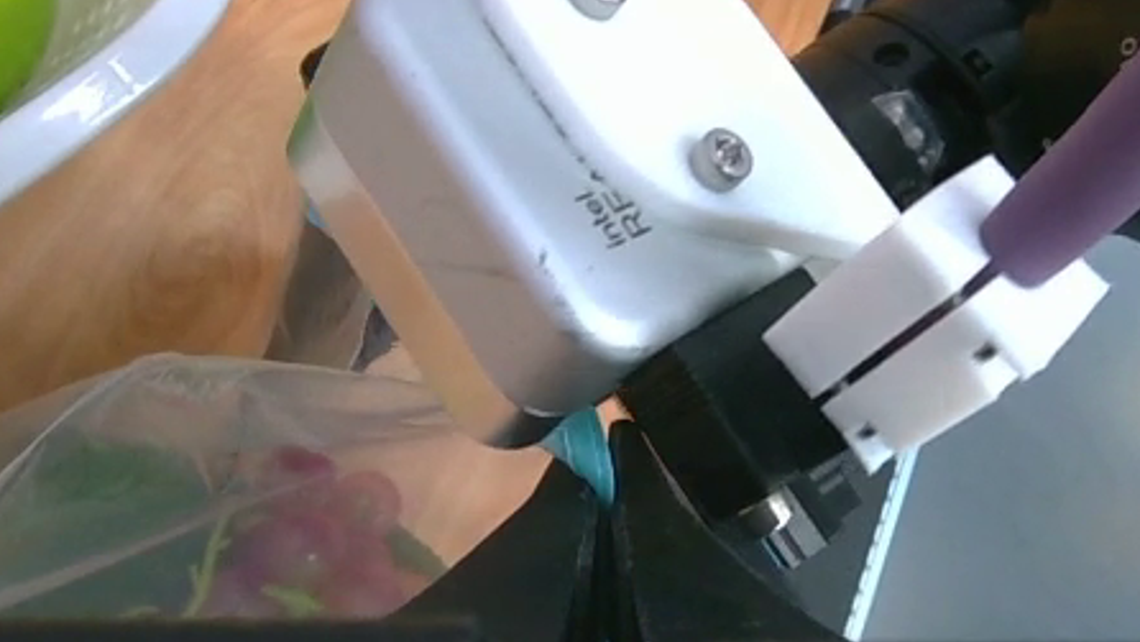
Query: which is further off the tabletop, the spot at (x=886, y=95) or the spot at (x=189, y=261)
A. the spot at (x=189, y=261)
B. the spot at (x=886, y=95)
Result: B. the spot at (x=886, y=95)
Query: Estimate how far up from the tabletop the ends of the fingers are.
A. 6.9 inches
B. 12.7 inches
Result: A. 6.9 inches
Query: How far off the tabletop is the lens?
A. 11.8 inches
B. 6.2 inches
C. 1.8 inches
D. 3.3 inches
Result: A. 11.8 inches
